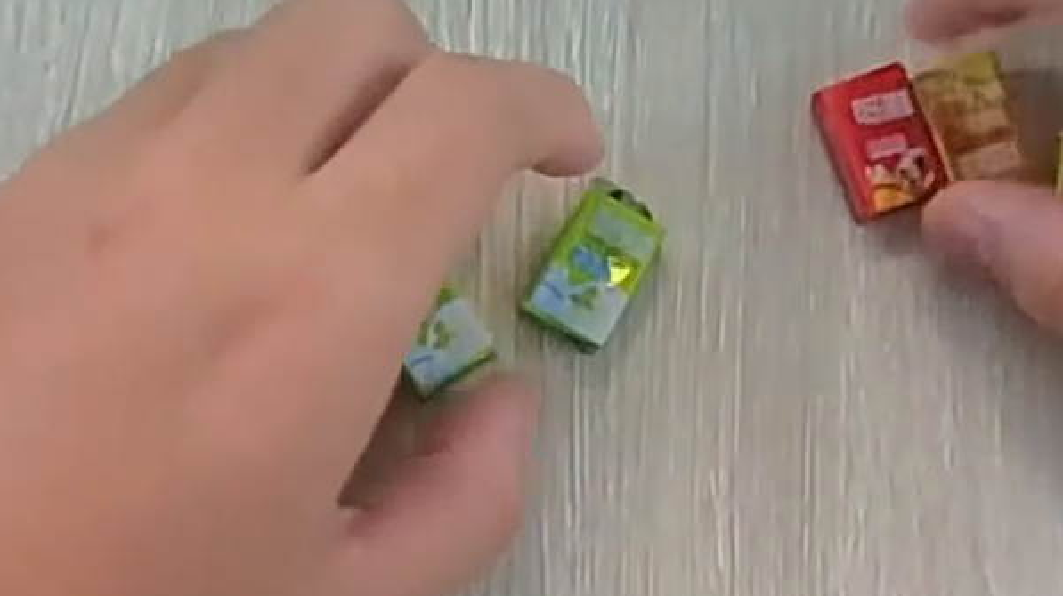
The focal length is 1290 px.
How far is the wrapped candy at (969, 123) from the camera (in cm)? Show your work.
Endpoints: (952, 54), (987, 179)
Physical span ≈ 2.4 cm
Span in the image = √((987 - 952)² + (179 - 54)²) = 130 px
Depth = focal length × physical span / span in the image = 1290 × 2.4 / 130 = 23.8 cm
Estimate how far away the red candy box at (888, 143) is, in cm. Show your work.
Endpoints: (853, 75), (907, 211)
Physical span ≈ 2.7 cm
Span in the image = √((907 - 853)² + (211 - 75)²) = 146 px
Depth = focal length × physical span / span in the image = 1290 × 2.7 / 146 = 23.9 cm
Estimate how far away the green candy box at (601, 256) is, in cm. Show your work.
Endpoints: (636, 196), (554, 333)
Physical span ≈ 2.9 cm
Span in the image = √((636 - 554)² + (333 - 196)²) = 160 px
Depth = focal length × physical span / span in the image = 1290 × 2.9 / 160 = 23.4 cm
